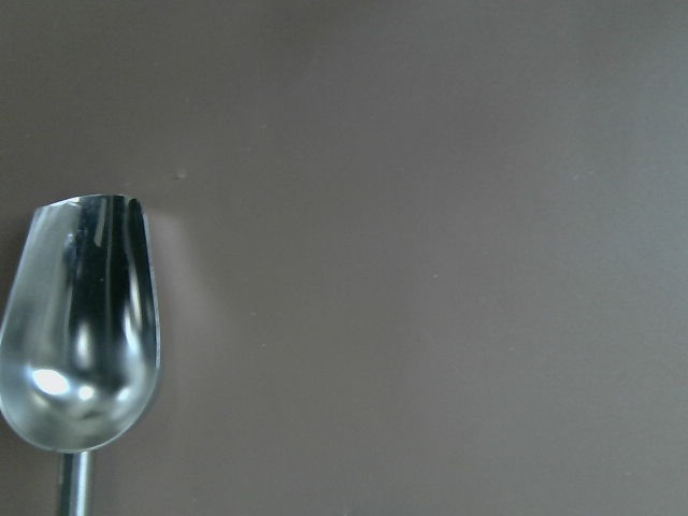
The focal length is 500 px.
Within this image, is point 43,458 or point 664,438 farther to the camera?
point 43,458

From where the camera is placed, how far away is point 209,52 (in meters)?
0.299

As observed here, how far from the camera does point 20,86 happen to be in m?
0.310

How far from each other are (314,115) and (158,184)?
4.11 inches

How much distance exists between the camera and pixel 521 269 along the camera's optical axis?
289 mm

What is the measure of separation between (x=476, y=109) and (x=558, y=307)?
0.124m

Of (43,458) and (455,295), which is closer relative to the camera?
(455,295)

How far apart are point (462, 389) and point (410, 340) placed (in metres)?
0.043

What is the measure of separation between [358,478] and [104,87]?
285 millimetres

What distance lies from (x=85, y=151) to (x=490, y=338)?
0.272 metres

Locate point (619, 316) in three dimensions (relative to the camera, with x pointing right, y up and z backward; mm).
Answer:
(158, -35, -285)

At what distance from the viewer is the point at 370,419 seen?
0.984 ft

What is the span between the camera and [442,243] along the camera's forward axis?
0.292 metres

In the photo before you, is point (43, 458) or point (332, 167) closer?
point (332, 167)

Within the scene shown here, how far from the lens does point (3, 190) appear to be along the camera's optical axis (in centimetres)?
31.4

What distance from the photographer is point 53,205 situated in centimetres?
30.6

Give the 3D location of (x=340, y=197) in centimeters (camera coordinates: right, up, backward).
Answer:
(-0.3, 3.5, -29.6)

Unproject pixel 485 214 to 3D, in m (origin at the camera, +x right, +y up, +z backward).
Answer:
(0.081, 0.024, -0.289)

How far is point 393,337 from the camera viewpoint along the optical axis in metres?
0.297

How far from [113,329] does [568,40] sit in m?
0.316

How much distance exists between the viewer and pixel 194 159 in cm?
30.2
